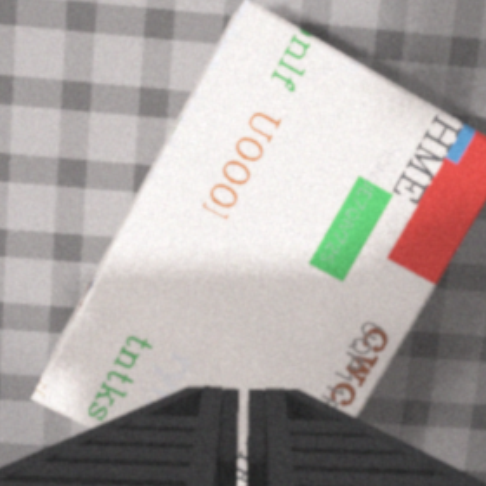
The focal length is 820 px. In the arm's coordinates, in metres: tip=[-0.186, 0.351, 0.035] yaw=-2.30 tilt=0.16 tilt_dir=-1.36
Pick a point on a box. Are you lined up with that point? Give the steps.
Box: at (275, 235)
Going straight down, the gripper lands at: (214, 305)
Error right in the picture: about 0.011 m
Error up in the picture: about 0.013 m
Picture right, in the arm's axes = (cos(yaw), sin(yaw)) = (cos(-2.30), sin(-2.30)) = (-0.666, -0.746)
Picture up, in the arm's axes = (-sin(yaw), cos(yaw)) = (0.746, -0.666)
Move = error right * picture right + error up * picture up = 0.011 * (-0.666, -0.746) + 0.013 * (0.746, -0.666) = (0.002, -0.017) m
Target = tip + move = (-0.186, 0.351) + (0.002, -0.017) = (-0.184, 0.334) m
Distance to move = sqrt(0.002^2 + (-0.017)^2) = 0.017 m
Lined up (within 0.02 m)? 0.017 < 0.02, so yes
